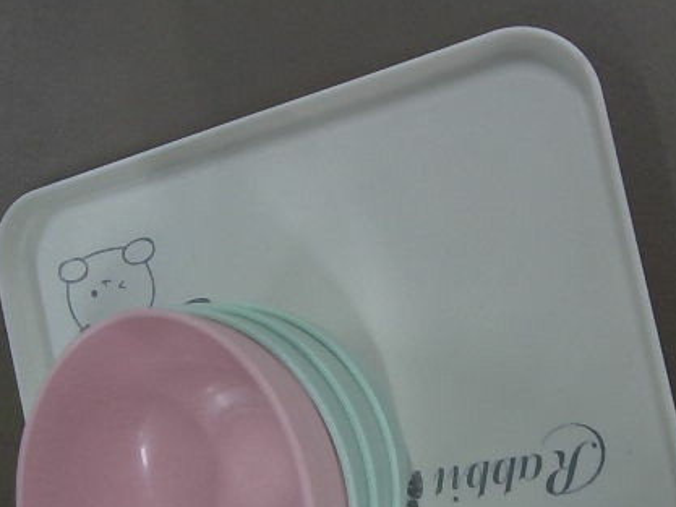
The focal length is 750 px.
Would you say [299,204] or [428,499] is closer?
[428,499]

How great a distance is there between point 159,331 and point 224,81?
0.481 ft

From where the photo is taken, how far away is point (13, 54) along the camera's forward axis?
0.419m

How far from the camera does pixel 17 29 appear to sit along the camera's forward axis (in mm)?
418

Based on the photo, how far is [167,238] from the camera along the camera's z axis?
1.235 feet

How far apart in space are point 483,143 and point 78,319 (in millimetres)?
228

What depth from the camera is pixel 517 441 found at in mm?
302

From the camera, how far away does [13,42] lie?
1.373ft

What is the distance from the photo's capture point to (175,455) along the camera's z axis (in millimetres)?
312

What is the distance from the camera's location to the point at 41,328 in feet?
1.341

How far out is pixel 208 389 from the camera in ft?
1.009

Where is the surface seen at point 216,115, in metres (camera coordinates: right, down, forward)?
(-0.057, -0.065, 0.366)

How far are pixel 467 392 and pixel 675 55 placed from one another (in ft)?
0.516

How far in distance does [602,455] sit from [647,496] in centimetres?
2.3

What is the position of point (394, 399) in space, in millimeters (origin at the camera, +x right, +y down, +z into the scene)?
(25, 64, 326)

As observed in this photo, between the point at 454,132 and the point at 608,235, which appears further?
the point at 454,132

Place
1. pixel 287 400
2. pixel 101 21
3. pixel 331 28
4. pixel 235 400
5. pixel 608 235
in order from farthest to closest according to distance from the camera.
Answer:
pixel 101 21 > pixel 331 28 > pixel 235 400 > pixel 608 235 > pixel 287 400

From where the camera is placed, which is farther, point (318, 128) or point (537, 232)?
point (318, 128)

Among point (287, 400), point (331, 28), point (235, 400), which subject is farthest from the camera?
point (331, 28)

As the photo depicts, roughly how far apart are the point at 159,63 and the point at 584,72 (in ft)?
0.672

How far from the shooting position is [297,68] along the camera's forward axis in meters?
0.349

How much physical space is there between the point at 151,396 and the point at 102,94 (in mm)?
171

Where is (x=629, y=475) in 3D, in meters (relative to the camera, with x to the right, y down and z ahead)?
(0.115, 0.088, 0.284)
